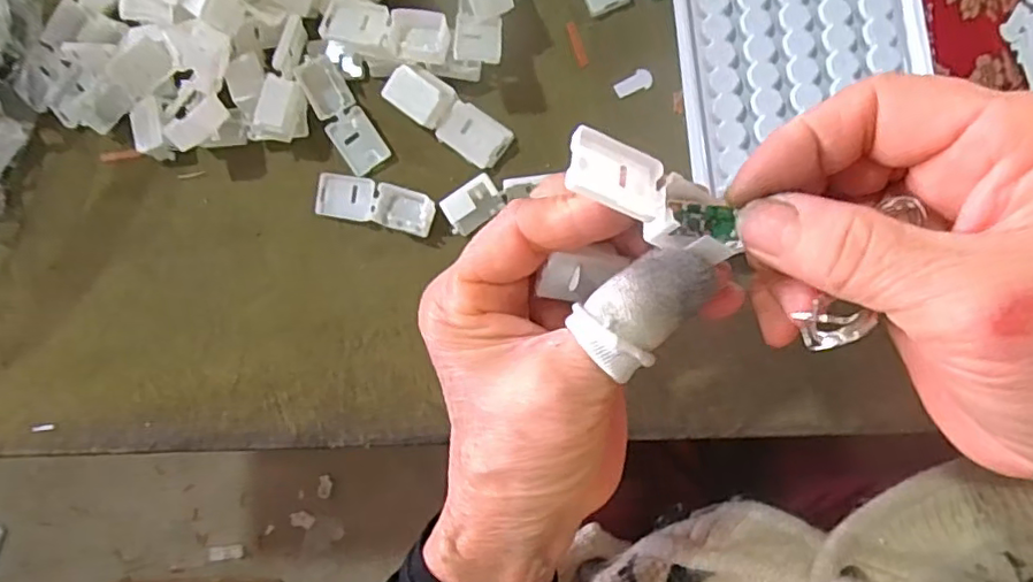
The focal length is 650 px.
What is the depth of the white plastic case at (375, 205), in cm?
29.8
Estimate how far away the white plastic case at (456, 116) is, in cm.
28.9
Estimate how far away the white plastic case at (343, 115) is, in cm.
30.3
